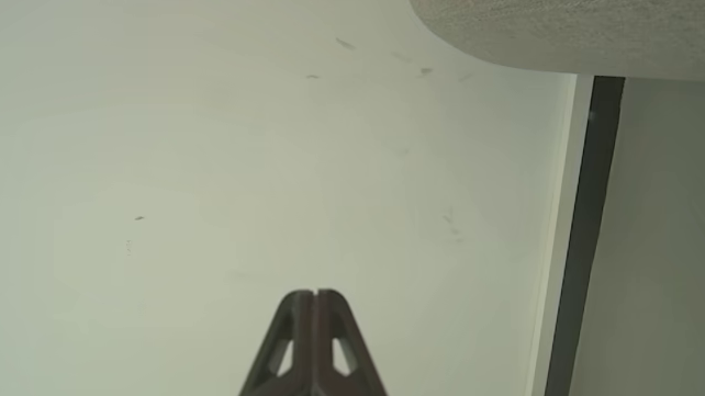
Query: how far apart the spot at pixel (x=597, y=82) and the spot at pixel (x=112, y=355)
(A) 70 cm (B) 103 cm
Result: (A)
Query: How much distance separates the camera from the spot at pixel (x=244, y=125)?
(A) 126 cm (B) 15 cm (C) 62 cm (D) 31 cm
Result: (C)
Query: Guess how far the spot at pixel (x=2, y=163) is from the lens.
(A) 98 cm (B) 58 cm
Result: (B)
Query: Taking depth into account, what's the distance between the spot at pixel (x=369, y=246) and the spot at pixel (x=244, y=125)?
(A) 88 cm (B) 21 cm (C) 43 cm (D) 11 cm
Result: (B)
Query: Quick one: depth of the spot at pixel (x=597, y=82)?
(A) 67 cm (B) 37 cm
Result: (A)
